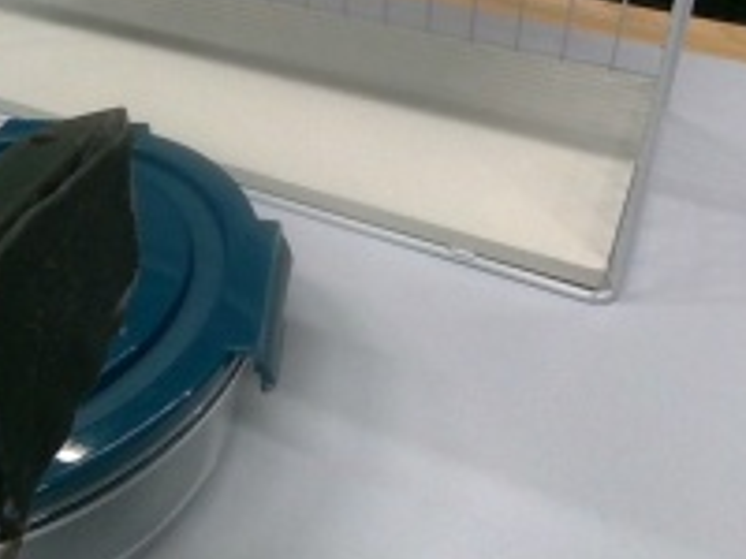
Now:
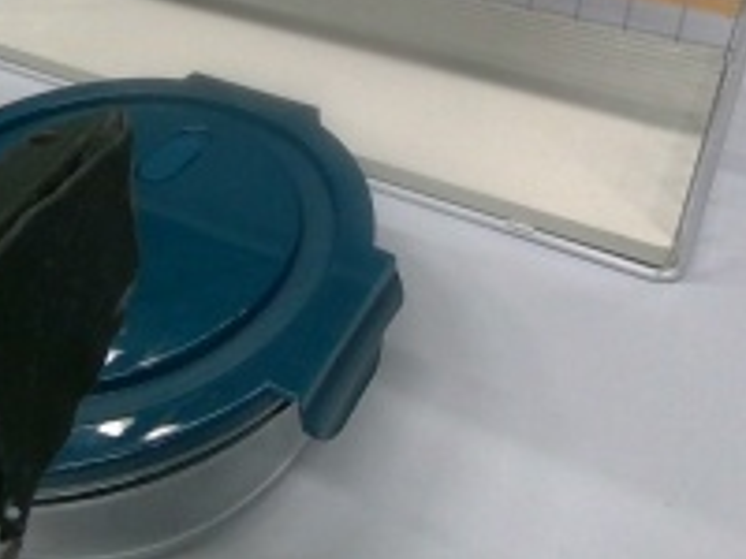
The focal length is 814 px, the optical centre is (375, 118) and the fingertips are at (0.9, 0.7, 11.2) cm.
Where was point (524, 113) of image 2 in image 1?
[464, 142]
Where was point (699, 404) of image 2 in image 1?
[634, 420]
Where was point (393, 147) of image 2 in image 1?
[336, 177]
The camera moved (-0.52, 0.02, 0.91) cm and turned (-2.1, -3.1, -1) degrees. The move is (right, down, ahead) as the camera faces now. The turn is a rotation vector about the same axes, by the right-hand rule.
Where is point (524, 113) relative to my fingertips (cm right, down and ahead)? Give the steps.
In image 1: (464, 142)
Lens distortion: small
Without the rotation = (464, 142) rotated by (2.1, 3.1, 1) degrees = (509, 114)
Shift in x = 509 - 524 = -15 px
Pixels from centre = 509 - 375 = 134 px
Depth = (focal length × move right - pixels from centre × move ahead) / shift = (814 × (-0.52) - 134 × 0.91) / (-15) = (-423.28 - 121.94) / (-15) = -545.22 / (-15) = 36.3 cm
Right of the camera = (x - centre x) × depth / focal length = (524 - 375) × 36.3 / 814 = 6.6 cm
Down from the camera = (y - centre y) × depth / focal length = (113 - 118) × 36.3 / 814 = -0.2 cm
From the fingertips = (right, down, depth) - fingertips = (6.6, -0.2, 36.3) - (0.9, 0.7, 11.2) = (5.7, -0.9, 25.1) cm
Between the fingers? no
